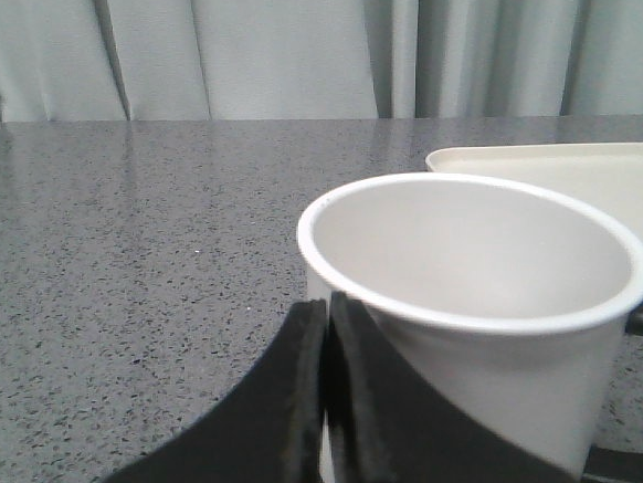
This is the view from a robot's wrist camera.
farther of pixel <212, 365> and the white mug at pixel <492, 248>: pixel <212, 365>
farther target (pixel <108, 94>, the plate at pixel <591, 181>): pixel <108, 94>
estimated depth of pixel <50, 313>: 10.5 in
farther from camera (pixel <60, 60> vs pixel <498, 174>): pixel <60, 60>
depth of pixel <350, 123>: 22.7 in
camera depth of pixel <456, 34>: 21.9 in
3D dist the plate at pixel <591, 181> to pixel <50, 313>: 15.1 in
